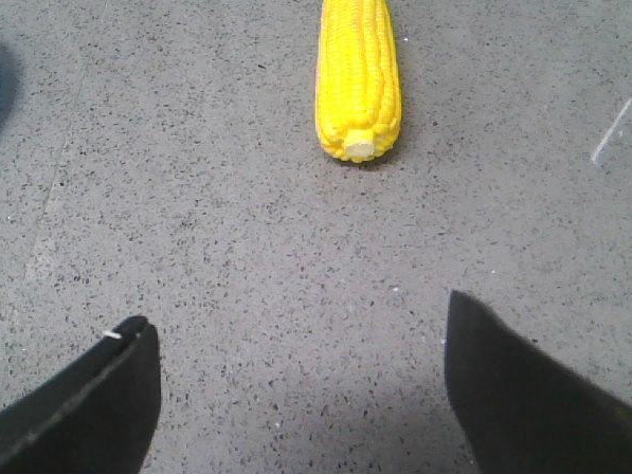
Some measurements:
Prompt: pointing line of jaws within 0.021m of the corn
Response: No.

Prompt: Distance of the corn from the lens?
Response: Roughly 0.288m.

